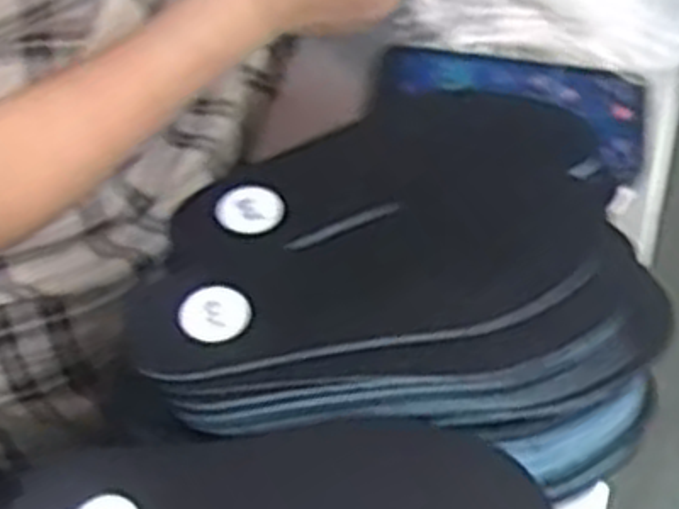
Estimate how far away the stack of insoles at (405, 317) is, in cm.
58.9
